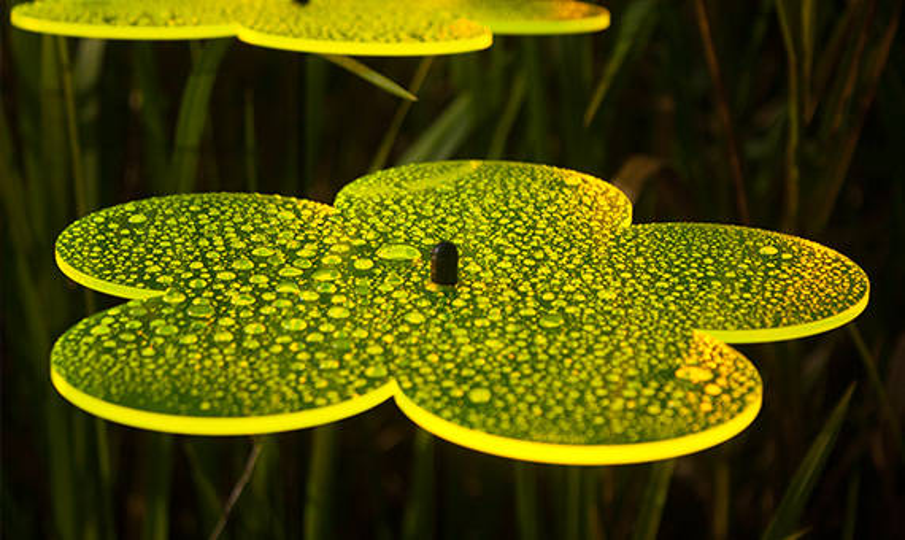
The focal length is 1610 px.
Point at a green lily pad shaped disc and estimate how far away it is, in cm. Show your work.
Pixel: (426, 347)
Edges: (64, 334), (851, 315)
Size in pixels = sqrt((851 - 64)^2 + (334 - 315)^2) = 787 px
True size ≈ 19.0 cm
Depth = focal length * true size / size in pixels = 1610 * 19.0 / 787 = 38.9 cm
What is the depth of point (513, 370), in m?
0.364
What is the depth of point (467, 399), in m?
0.352
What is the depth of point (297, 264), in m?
0.411
